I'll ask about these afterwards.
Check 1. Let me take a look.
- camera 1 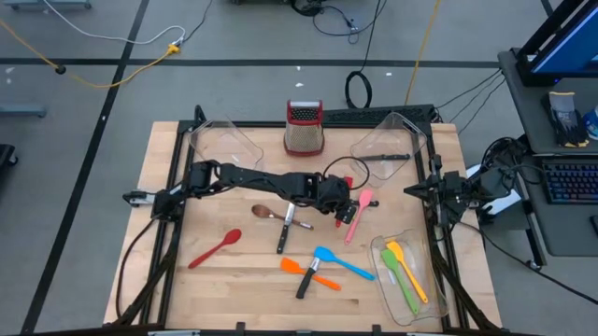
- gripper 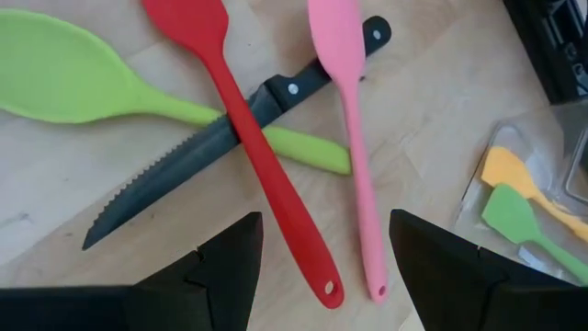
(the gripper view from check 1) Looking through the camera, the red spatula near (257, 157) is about 148 millimeters away.
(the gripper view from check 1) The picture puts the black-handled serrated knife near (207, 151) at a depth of 144 millimeters.
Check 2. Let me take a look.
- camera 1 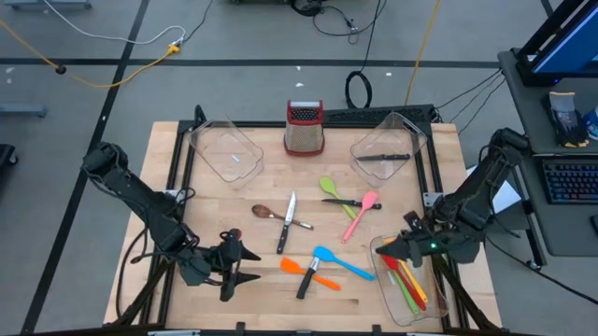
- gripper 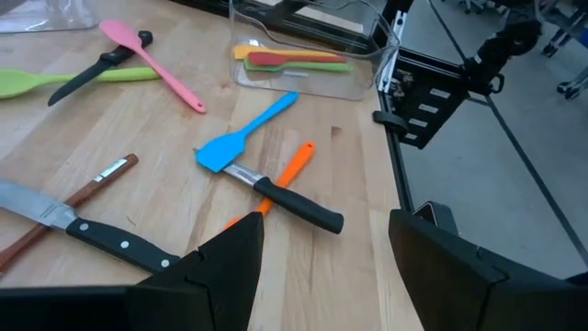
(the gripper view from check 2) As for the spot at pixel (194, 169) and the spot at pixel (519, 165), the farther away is the spot at pixel (519, 165).
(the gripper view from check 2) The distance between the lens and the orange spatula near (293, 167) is 355 millimeters.
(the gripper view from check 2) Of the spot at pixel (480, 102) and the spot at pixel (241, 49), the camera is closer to the spot at pixel (241, 49).
